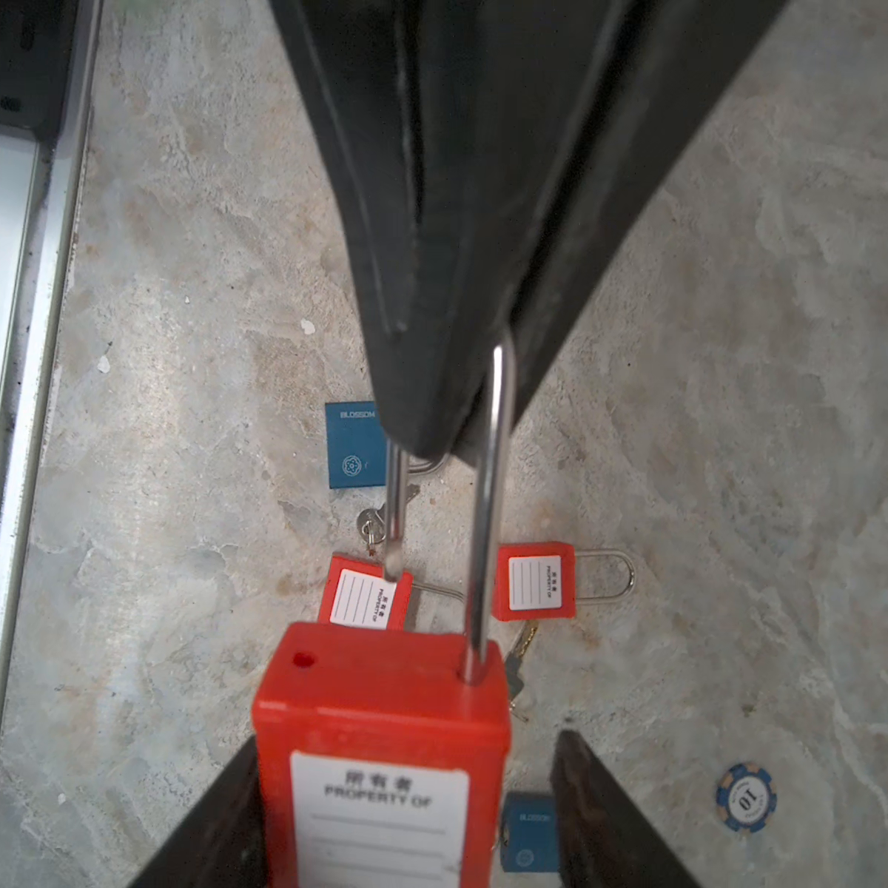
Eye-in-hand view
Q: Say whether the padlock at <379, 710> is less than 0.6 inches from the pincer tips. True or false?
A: false
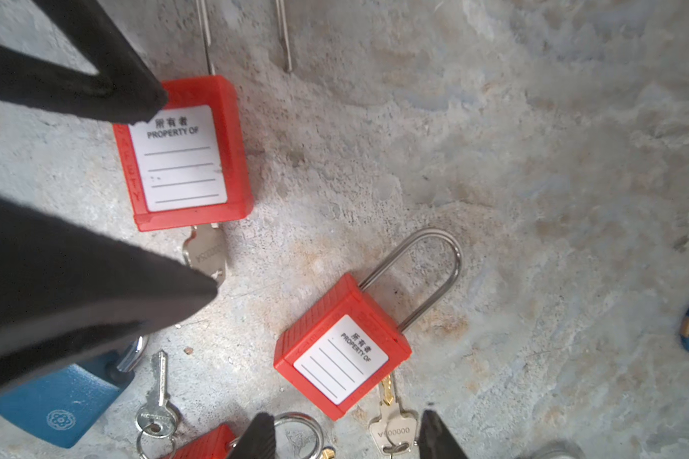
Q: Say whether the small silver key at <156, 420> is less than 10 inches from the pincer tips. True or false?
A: true
